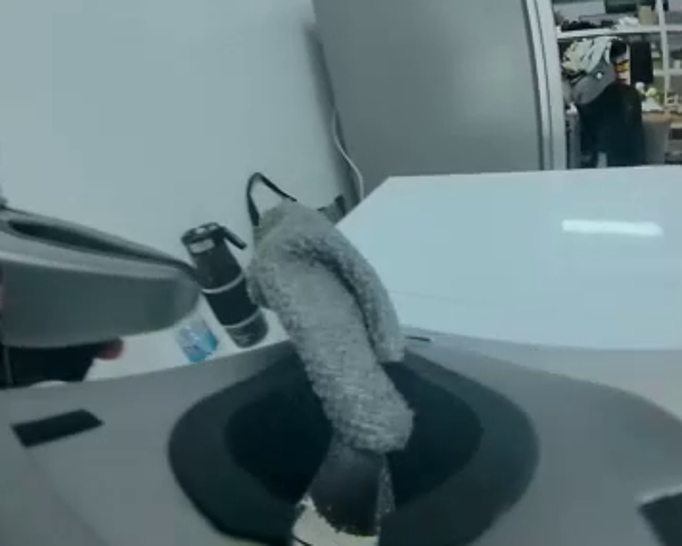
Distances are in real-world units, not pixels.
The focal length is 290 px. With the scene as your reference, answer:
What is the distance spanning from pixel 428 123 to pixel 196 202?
21.91 inches

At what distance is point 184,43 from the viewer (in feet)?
1.437

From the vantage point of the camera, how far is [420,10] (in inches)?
17.47

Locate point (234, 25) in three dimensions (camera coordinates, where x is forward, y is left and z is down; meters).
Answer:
(0.508, 0.273, -0.571)

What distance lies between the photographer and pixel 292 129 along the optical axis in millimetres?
708

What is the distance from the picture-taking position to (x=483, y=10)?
0.398 m

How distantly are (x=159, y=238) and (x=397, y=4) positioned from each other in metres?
0.708

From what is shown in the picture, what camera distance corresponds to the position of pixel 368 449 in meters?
0.084

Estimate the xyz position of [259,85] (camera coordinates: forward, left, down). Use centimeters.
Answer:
(60.5, 21.3, -45.4)

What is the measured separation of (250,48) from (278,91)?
0.133 meters

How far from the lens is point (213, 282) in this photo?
1.626 feet

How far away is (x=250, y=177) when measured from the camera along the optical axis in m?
0.636

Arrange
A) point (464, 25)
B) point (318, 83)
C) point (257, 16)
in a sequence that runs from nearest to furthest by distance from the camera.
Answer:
point (464, 25), point (257, 16), point (318, 83)

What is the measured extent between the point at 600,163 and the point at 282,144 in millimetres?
1766

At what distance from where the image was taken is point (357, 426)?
8.4 cm

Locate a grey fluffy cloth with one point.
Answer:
[328, 320]

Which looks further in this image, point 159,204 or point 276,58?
point 276,58

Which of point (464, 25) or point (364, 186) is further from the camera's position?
point (364, 186)
